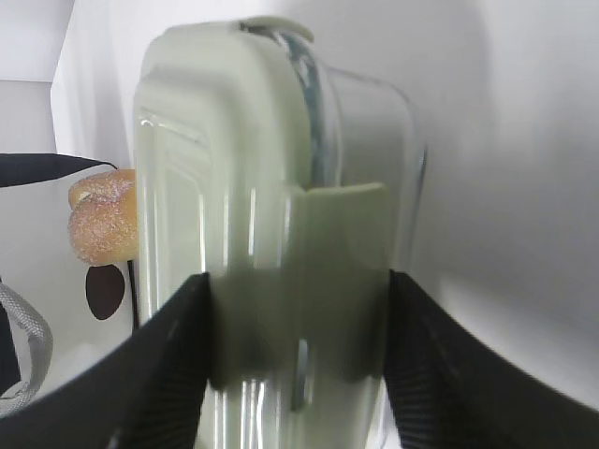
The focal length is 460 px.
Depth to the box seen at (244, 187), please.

About 0.092 m

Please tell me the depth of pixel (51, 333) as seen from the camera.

About 0.350 m

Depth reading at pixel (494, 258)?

About 0.115 m

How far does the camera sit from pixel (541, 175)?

About 0.103 m

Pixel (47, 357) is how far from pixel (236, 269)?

About 0.324 m

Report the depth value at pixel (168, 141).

About 0.127 m

